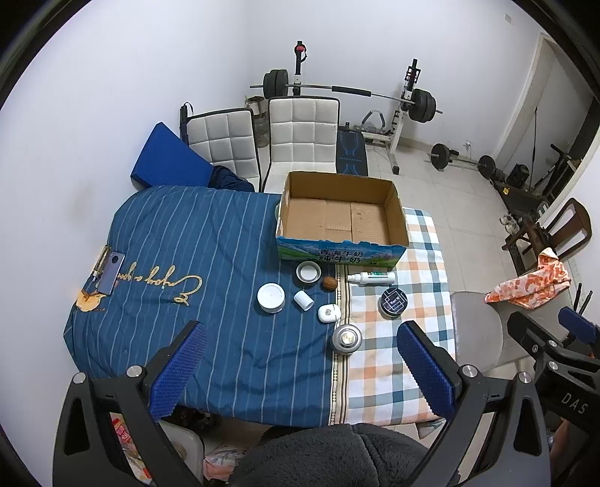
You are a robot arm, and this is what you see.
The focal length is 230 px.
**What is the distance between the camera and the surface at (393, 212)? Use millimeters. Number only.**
646

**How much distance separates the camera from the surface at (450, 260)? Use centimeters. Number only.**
146.9

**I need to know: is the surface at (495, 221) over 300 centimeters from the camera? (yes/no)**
No.

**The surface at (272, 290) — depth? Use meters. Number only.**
0.554

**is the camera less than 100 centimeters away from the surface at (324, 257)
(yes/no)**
Yes.

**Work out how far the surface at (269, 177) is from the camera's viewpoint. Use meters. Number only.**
1.250

